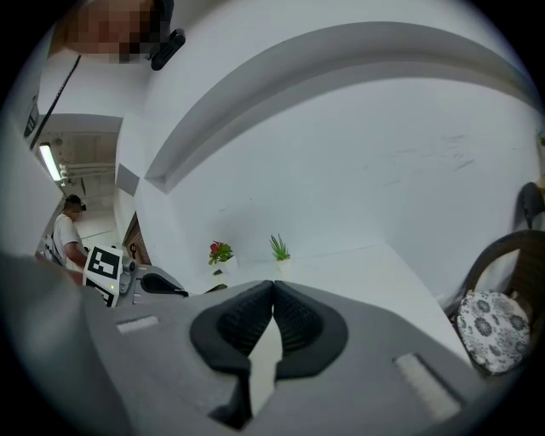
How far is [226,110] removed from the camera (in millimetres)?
478

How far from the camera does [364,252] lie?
369 millimetres

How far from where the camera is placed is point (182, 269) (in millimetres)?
833

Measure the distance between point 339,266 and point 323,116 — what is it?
1.641 feet

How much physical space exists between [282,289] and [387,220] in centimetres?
45.5

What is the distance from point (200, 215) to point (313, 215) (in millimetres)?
623

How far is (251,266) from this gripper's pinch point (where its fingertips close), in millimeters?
483

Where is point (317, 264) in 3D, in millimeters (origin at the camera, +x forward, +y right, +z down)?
(411, 148, 162)

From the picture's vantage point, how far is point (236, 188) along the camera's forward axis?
0.56 metres

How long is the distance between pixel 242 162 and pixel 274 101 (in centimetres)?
28.5

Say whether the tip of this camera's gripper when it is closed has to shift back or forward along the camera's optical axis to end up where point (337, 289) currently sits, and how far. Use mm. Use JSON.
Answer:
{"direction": "forward", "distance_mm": 161}

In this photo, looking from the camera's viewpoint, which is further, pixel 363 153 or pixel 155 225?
pixel 155 225

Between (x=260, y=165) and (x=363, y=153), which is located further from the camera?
(x=260, y=165)

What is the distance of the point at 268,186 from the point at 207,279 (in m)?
0.51

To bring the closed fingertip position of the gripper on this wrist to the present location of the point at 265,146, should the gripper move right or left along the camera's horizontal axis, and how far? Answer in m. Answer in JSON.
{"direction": "left", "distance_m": 0.026}

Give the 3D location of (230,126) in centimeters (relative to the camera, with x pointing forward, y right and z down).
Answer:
(50.9, -20.1, -42.0)

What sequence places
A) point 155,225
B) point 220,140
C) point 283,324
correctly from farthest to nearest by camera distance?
point 155,225, point 220,140, point 283,324

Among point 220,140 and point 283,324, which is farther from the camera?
point 220,140

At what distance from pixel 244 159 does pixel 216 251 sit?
41.6 cm

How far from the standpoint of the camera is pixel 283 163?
453mm

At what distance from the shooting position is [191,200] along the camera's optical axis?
0.71 metres

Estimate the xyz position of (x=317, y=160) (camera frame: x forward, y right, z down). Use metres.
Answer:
(0.405, 0.148, -0.192)

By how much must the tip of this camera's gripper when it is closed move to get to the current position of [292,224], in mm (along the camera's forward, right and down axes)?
(377, 79, -24)

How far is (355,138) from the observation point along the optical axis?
34.0 centimetres

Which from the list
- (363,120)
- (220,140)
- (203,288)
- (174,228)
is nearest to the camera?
(363,120)

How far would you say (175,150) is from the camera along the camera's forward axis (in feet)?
2.00

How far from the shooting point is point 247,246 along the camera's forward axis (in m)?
0.59
